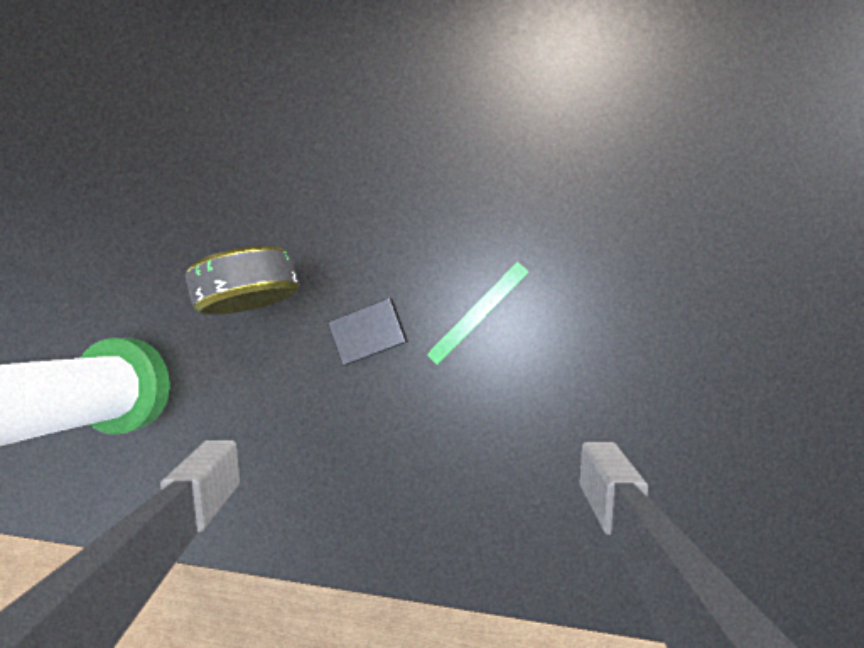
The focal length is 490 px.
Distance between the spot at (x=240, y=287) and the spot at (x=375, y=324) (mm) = 112
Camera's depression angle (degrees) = 80
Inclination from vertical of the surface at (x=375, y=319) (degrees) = 90
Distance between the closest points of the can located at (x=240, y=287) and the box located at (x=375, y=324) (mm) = 37
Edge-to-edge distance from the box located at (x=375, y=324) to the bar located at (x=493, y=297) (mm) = 21
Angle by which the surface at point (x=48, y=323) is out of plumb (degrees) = 90
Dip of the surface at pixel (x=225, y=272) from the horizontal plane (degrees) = 13
